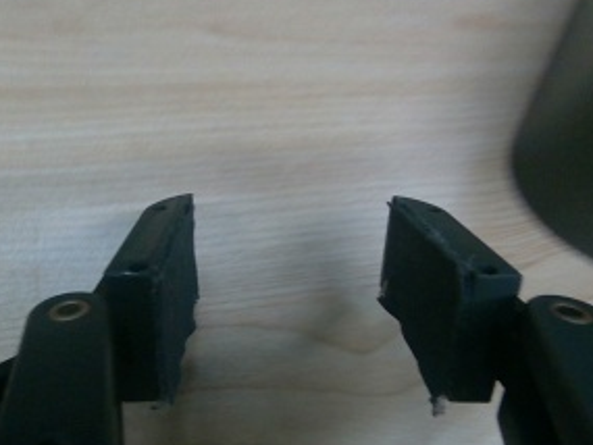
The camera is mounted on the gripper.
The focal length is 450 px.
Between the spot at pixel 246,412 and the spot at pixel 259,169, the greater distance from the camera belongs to the spot at pixel 259,169.
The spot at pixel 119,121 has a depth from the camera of 12.6cm.
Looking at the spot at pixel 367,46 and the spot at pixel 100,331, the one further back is the spot at pixel 367,46.
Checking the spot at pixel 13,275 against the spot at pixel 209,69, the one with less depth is the spot at pixel 13,275.
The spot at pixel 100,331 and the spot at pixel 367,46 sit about 13.3cm from each other.
